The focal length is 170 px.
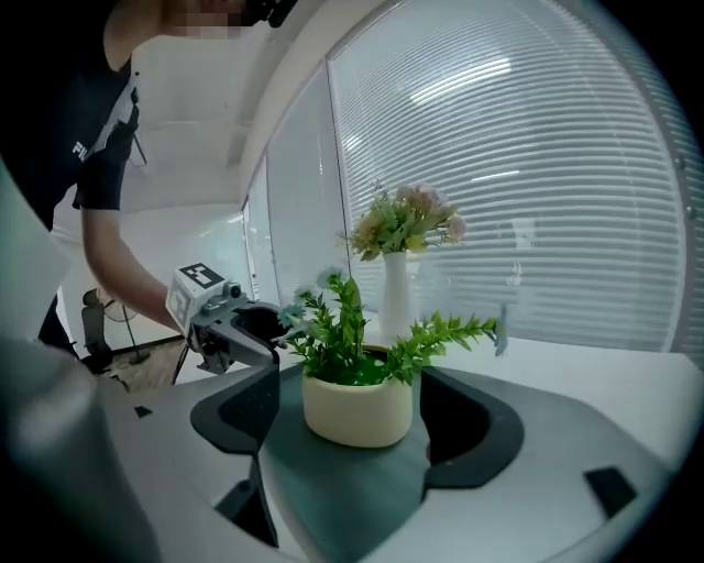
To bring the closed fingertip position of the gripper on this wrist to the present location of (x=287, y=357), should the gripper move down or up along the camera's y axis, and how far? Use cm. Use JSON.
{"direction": "down", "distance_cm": 11.7}

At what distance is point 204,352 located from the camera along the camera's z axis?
17.3cm

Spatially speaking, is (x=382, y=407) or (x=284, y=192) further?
(x=284, y=192)

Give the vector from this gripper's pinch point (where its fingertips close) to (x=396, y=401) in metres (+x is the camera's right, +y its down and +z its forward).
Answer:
(0.047, 0.049, 0.016)

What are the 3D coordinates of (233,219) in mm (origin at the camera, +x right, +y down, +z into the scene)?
(-2088, -1165, 2523)

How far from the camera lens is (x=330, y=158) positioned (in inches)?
26.30

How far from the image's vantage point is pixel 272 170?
1.24 metres

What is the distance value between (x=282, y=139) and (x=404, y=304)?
1539 mm

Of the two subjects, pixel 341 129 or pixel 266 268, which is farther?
pixel 266 268

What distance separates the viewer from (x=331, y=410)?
124 mm

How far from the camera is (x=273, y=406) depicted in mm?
68

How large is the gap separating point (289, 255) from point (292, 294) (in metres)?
0.30

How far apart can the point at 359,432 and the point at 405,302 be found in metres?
0.28

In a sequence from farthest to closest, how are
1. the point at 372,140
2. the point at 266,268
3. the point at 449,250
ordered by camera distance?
1. the point at 266,268
2. the point at 372,140
3. the point at 449,250

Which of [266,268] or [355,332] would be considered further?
[266,268]

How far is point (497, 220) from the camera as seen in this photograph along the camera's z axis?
0.29 meters

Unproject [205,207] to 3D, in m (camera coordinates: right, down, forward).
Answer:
(-2.420, -1.286, 2.106)

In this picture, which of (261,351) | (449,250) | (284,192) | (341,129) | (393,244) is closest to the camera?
(261,351)

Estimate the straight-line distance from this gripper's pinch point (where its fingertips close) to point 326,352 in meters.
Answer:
0.04

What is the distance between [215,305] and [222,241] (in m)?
3.09

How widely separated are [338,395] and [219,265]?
321.3 cm

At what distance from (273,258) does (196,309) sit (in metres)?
1.42

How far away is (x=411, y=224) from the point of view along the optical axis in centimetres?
30.8

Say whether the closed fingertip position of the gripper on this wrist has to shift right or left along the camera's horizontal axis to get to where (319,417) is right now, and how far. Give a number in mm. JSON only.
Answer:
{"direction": "left", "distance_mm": 22}

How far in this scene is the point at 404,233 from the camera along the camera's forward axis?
313mm

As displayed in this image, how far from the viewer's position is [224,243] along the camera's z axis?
244.5 cm

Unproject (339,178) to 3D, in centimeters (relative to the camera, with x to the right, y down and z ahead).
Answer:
(-4.5, -46.0, 65.2)
